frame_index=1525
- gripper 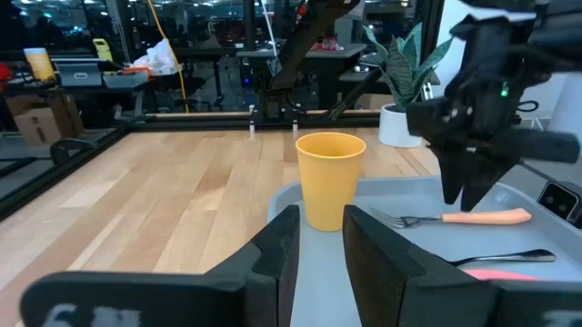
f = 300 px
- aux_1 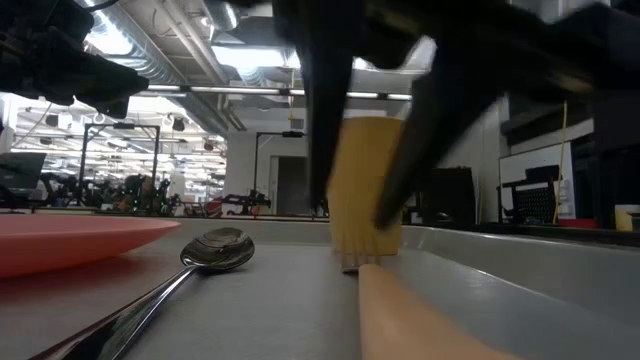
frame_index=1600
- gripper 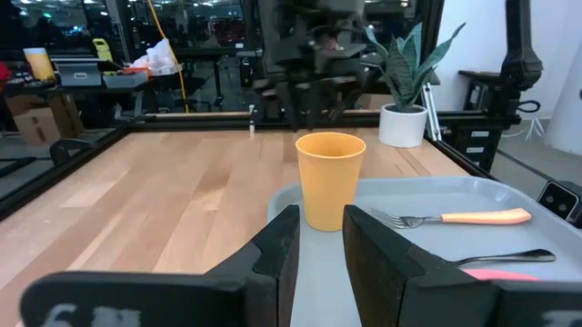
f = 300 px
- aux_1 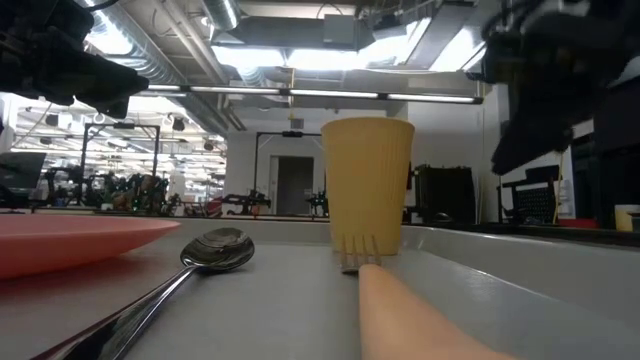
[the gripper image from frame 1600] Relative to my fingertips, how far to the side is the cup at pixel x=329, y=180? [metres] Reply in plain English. Approximately 0.031m to the right.
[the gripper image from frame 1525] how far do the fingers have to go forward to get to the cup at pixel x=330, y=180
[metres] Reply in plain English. Close to 0.221m.
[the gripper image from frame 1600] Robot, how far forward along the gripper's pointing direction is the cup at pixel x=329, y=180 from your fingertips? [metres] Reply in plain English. 0.221m ahead.
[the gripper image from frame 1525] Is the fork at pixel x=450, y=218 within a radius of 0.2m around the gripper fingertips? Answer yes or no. No.
